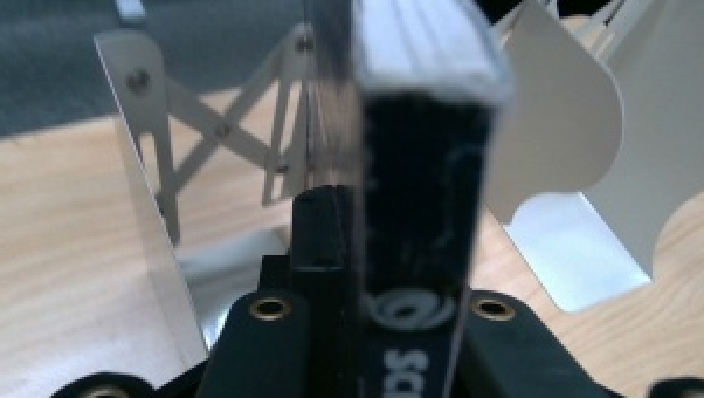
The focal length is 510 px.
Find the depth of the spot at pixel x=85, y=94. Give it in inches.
47.6 in

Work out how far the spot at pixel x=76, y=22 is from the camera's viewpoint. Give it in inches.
53.4 in

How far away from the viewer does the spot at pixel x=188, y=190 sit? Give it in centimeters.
34.6 cm

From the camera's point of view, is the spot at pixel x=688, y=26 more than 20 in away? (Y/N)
N

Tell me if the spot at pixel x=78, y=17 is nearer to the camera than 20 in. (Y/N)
N

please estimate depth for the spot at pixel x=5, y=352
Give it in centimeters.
25.9 cm

